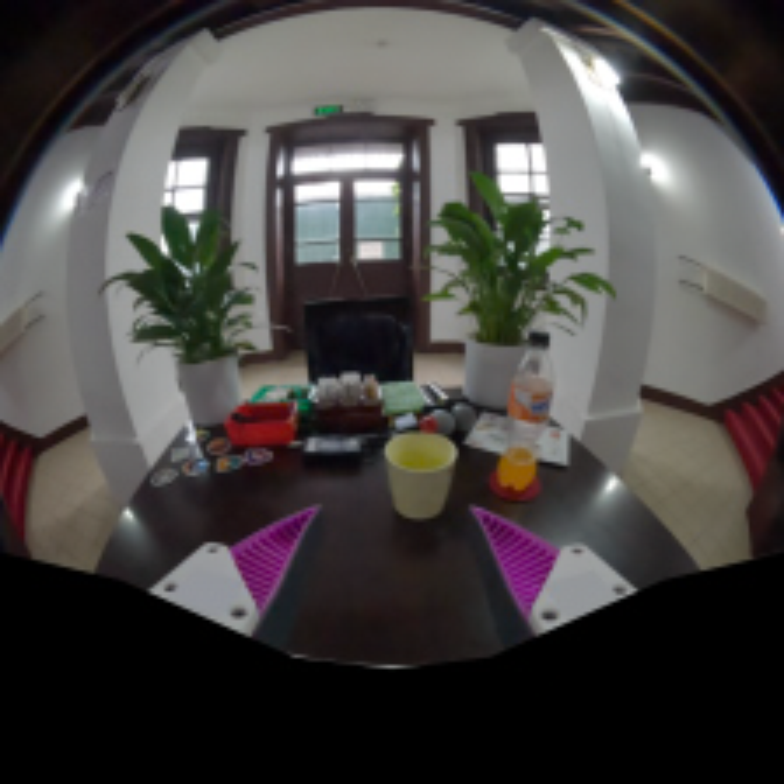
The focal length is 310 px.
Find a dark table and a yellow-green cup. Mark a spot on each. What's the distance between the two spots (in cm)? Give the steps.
Dark table: at (386, 603), depth ≈ 22.5 cm
Yellow-green cup: at (421, 474), depth ≈ 29.6 cm
Offset in the image plane ≈ 11.3 cm
Depth offset = 29.6 − 22.5 = 7.1 cm
Total distance = √(offset in the image plane² + depth offset²) = √(11.3² + 7.1²) = 13.3 cm
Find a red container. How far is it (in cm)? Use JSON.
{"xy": [260, 425], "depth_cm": 47.1}
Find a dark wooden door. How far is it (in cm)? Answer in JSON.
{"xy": [351, 211], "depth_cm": 312.8}
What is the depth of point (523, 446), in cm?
34.6
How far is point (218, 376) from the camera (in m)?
0.53
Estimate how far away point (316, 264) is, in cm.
329.4
